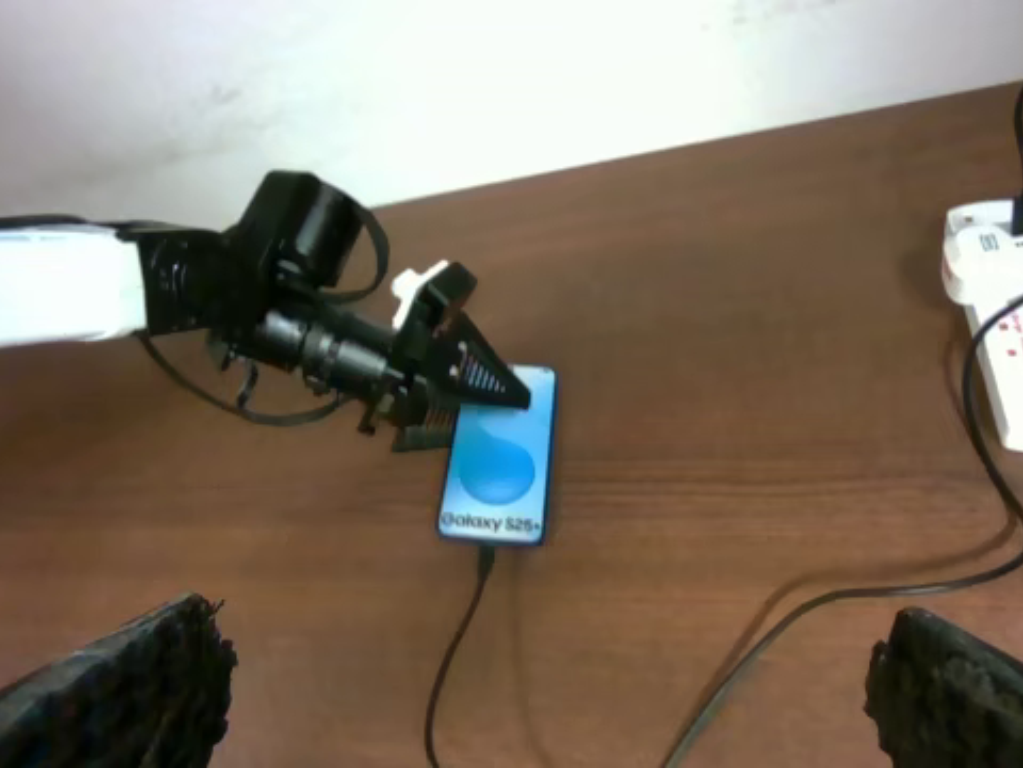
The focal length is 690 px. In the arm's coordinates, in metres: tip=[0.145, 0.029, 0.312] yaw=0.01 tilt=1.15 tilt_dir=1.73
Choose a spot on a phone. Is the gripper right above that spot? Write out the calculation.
Phone: at (493, 508)
Spot straight below the gripper: below the picture
Error right in the picture: about -0.149 m
Error up in the picture: about 0.208 m
Picture right, in the arm's axes = (cos(yaw), sin(yaw)) = (cos(0.01), sin(0.01)) = (1.000, 0.010)
Picture up, in the arm's axes = (-sin(yaw), cos(yaw)) = (-0.010, 1.000)
Move = error right * picture right + error up * picture up = -0.149 * (1.000, 0.010) + 0.208 * (-0.010, 1.000) = (-0.151, 0.207) m
Target = tip + move = (0.145, 0.029) + (-0.151, 0.207) = (-0.006, 0.236) m
Length of the move = sqrt((-0.151)^2 + 0.207^2) = 0.256 m
Lined up (within 0.02 m)? 0.256 >= 0.02, so no
